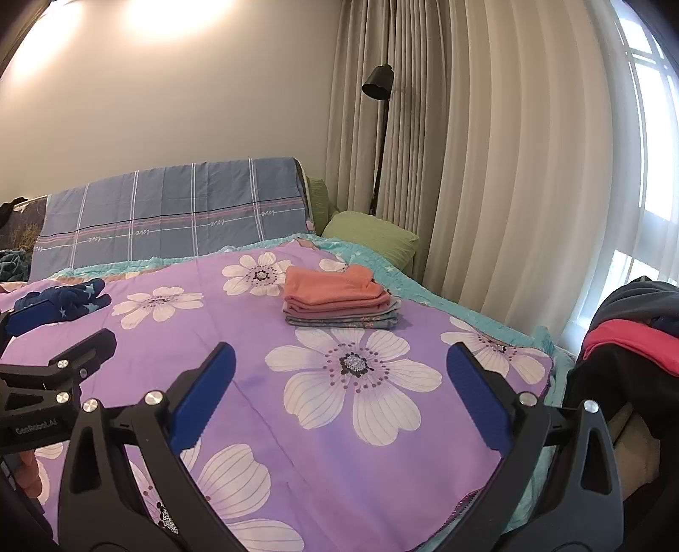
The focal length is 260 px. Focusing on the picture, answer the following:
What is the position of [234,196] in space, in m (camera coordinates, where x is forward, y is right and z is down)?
(1.169, -0.522, -0.354)

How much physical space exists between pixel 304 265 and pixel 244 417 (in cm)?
60.8

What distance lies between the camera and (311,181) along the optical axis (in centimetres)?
143.9

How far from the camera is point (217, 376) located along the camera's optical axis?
92mm

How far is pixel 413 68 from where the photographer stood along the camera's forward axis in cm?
88.7

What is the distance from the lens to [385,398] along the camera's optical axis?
30.5 cm

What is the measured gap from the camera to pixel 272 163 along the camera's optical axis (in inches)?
51.12

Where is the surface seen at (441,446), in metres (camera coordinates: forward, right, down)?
(0.233, 0.116, 0.206)

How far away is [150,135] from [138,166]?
18.1 cm

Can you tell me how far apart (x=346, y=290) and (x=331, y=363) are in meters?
0.17

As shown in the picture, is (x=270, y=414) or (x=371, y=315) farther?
(x=371, y=315)

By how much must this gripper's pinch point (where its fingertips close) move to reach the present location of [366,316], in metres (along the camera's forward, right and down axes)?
(0.345, 0.046, 0.051)

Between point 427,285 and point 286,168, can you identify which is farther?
point 286,168

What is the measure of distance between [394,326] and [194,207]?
105.3cm

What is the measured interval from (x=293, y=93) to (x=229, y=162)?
0.65 m

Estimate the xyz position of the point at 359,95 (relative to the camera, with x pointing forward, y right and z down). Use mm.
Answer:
(1246, 105, -985)

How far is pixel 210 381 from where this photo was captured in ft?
0.28

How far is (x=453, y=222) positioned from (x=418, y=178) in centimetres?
23.3

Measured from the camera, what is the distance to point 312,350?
1.253 feet

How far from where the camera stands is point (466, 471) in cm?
19.5

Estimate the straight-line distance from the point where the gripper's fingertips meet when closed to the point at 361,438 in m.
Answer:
0.20

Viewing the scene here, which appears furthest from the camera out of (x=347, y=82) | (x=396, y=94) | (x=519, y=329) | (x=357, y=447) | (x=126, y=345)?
(x=347, y=82)

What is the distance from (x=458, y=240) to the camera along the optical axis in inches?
38.75

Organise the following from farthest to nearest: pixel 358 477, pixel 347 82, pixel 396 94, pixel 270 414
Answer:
pixel 347 82, pixel 396 94, pixel 270 414, pixel 358 477

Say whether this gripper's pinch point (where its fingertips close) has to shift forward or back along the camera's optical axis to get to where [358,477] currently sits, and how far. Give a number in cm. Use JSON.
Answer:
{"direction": "forward", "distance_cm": 7.3}

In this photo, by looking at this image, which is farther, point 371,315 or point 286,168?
point 286,168

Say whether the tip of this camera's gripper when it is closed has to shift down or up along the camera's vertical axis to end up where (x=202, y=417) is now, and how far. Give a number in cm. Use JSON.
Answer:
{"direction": "down", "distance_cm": 1.8}
